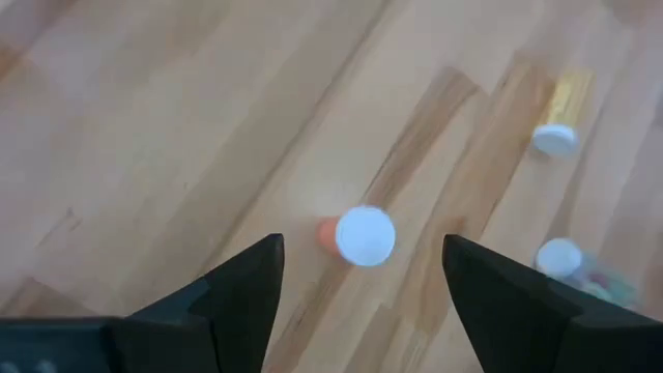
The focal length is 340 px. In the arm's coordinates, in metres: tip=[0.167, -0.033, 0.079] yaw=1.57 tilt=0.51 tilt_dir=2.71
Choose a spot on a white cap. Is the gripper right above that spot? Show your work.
White cap: pixel (365, 237)
Spot straight below the gripper: (342, 243)
Error right in the image ≈ 0.009 m
Error up in the image ≈ 0.003 m
Image right, in the arm's axes = (cos(yaw), sin(yaw)) = (cos(1.57), sin(1.57)) = (0.001, 1.000)
Image up, in the arm's axes = (-sin(yaw), cos(yaw)) = (-1.000, 0.001)
Move = error right · image right + error up · image up = 0.009 · (0.001, 1.000) + 0.003 · (-1.000, 0.001) = (-0.003, 0.009) m
New position = tip + move = (0.167, -0.033) + (-0.003, 0.009) = (0.164, -0.024) m
Distance to move = √((-0.003)² + 0.009²) = 0.009 m
Lined up (within 0.02 m)? 0.009 < 0.02, so yes
